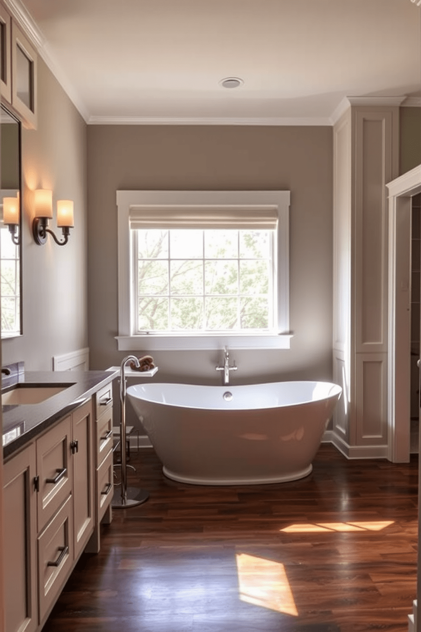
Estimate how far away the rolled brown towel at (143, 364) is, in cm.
349.0
